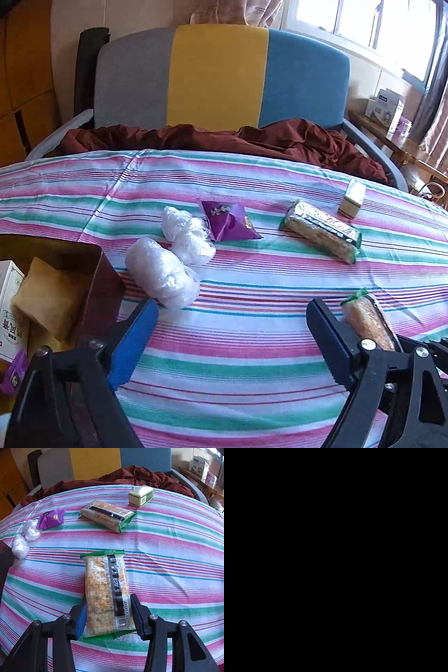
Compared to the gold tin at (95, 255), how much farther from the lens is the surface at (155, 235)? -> Around 3 inches, I think.
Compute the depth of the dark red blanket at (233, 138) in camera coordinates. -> It's 15 inches away.
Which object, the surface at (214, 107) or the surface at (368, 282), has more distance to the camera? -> The surface at (214, 107) is the more distant one.
